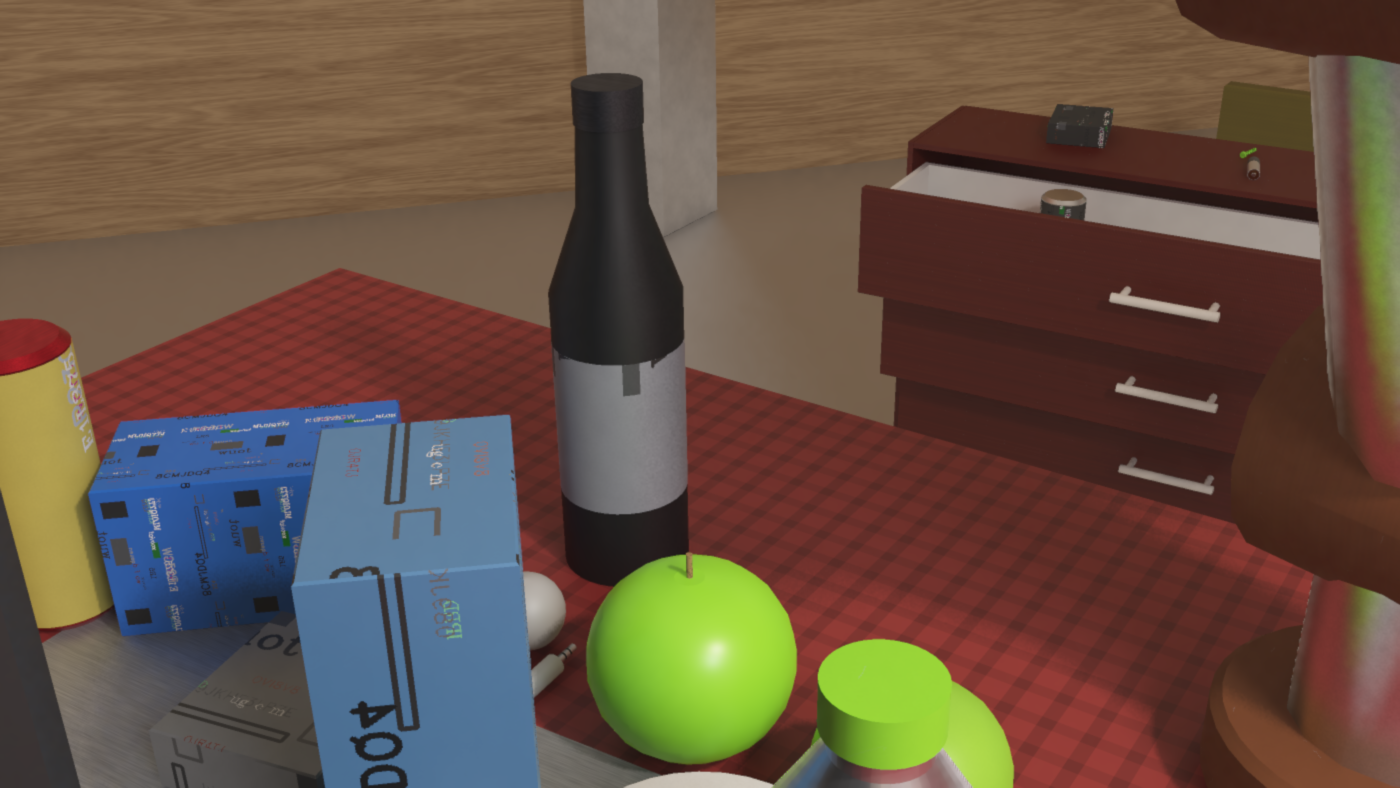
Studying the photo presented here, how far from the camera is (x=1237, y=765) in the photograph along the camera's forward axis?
525 millimetres

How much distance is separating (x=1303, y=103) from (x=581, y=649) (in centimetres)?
313.5

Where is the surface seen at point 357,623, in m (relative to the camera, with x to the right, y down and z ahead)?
(-0.096, 0.064, 0.408)

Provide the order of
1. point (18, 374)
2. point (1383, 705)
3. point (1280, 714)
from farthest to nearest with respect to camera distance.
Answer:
point (18, 374) > point (1280, 714) > point (1383, 705)

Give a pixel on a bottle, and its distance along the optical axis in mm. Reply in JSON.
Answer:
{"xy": [617, 350], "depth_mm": 626}

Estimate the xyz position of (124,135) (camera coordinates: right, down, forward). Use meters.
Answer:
(-1.455, -0.654, 3.686)

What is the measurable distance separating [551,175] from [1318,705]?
3.628 metres

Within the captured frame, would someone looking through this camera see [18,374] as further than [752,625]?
Yes

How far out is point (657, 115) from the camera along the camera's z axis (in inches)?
140.73

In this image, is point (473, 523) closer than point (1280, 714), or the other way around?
point (473, 523)

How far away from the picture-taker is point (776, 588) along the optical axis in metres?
0.679

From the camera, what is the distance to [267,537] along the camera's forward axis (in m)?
0.639

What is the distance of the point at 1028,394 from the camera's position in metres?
1.860

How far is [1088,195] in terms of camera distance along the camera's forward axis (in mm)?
1831

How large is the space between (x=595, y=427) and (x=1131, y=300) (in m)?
1.108

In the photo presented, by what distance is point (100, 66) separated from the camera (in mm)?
3600

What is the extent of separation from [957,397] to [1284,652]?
4.713 feet

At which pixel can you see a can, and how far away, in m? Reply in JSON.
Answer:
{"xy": [50, 474], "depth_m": 0.621}

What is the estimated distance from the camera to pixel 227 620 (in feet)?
2.149
